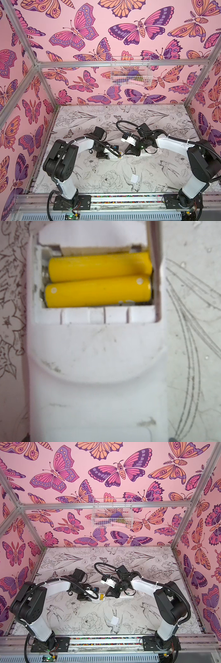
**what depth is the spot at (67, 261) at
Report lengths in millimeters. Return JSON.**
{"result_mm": 87}

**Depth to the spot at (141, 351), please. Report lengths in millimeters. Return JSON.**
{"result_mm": 81}

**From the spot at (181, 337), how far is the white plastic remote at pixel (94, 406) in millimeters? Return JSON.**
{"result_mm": 50}

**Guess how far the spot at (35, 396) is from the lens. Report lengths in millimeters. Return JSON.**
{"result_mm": 81}

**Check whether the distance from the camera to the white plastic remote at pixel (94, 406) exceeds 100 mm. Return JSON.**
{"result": false}

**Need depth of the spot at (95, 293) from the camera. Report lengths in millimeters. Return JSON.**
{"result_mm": 85}

